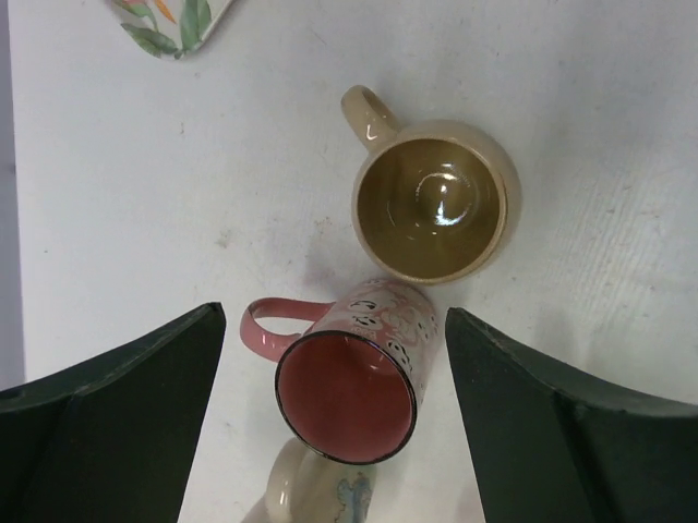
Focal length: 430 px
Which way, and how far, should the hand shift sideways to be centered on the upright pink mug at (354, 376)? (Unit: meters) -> right: 0.010 m
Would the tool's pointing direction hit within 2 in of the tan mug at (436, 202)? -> no
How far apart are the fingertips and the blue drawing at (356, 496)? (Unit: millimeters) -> roughly 246 mm
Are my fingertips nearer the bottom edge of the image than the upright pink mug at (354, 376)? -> no
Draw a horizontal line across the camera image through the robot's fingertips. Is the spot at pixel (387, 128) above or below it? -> above
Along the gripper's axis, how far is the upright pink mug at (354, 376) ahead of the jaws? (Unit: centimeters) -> roughly 6.5 cm
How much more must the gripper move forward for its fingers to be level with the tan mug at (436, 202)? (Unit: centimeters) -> roughly 15.0 cm
